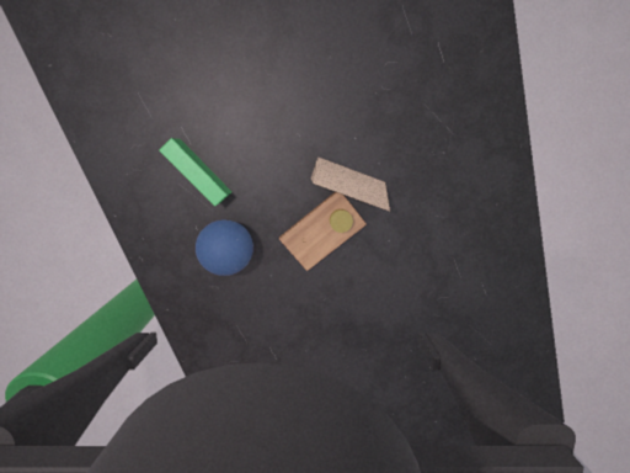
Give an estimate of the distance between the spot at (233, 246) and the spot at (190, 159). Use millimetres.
110
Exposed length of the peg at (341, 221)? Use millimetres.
11
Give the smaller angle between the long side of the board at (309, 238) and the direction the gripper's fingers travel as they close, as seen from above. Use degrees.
39
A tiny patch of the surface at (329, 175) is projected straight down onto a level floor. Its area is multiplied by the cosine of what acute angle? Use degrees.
66
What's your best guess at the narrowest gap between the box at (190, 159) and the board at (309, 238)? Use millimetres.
83
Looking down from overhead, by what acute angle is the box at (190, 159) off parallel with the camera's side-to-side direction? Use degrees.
48
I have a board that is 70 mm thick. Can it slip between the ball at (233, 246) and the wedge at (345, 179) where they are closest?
Yes
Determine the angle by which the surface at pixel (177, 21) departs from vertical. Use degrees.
90
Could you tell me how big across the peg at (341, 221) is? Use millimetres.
28
